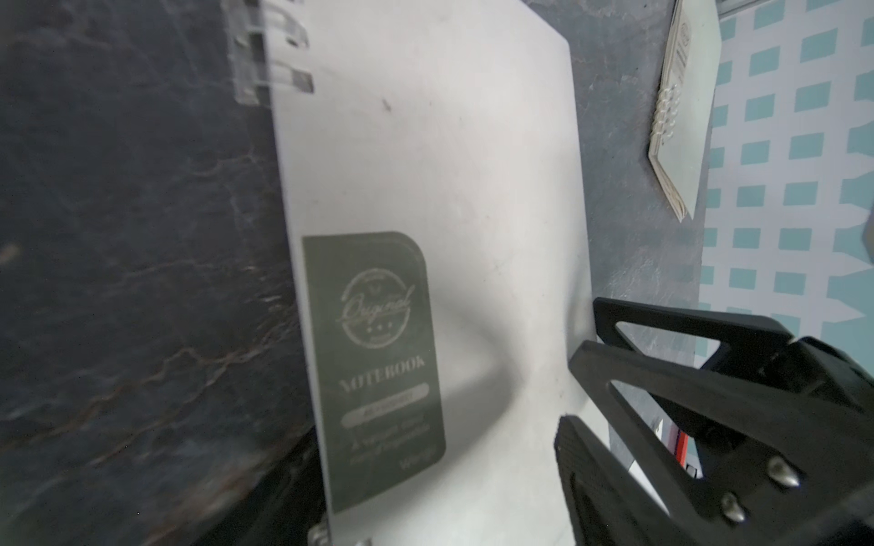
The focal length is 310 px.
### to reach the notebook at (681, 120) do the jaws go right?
Yes

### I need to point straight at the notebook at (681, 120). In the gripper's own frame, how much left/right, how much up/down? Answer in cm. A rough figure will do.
Right 23 cm / up 7 cm

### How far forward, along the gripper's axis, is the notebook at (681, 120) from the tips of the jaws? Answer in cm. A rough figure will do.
26 cm

